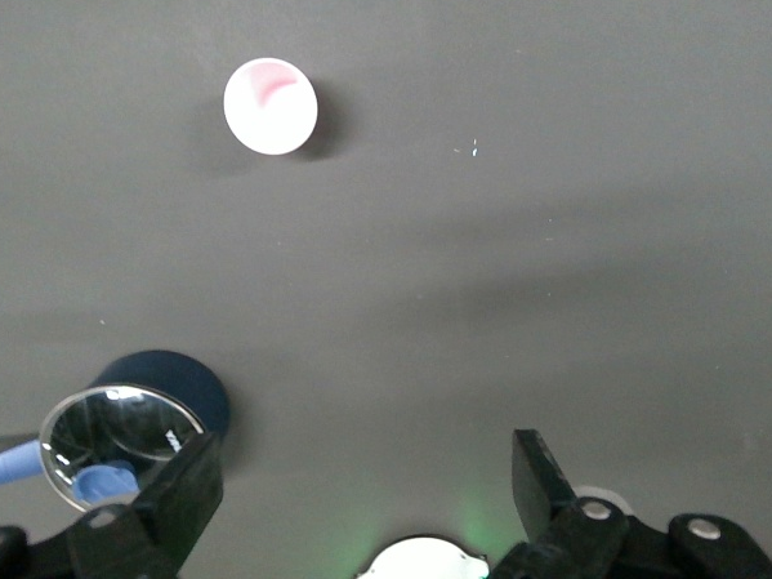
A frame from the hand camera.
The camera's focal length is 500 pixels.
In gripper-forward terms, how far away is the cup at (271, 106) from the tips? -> About 342 millimetres.
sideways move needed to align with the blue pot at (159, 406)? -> Looks like 233 millimetres left.
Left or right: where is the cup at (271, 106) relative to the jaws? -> Left, as far as I can tell.
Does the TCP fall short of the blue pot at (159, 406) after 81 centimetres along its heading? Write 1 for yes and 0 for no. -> 0
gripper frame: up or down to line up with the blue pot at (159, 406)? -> Move the gripper down.
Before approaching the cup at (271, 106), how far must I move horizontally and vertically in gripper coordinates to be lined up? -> Go 116 millimetres left and 198 millimetres up.
